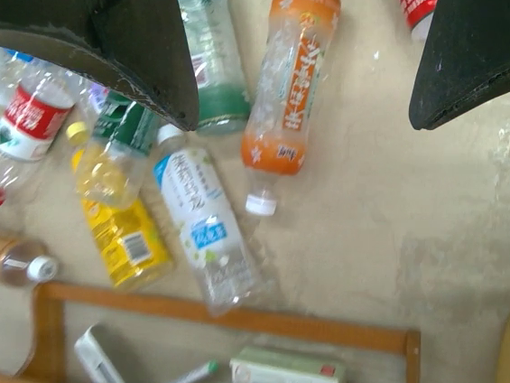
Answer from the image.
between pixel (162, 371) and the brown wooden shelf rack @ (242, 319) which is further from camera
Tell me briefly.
Farther: pixel (162, 371)
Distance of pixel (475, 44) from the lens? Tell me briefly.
Roughly 0.092 meters from the viewpoint.
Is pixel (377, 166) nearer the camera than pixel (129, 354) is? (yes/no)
Yes
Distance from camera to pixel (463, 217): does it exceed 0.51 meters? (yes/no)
No
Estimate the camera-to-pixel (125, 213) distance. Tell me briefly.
Somewhere near 0.450 meters.
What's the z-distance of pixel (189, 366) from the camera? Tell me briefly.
It's about 0.477 meters away.
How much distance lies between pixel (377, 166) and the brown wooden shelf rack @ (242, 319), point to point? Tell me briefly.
Just about 0.217 meters.
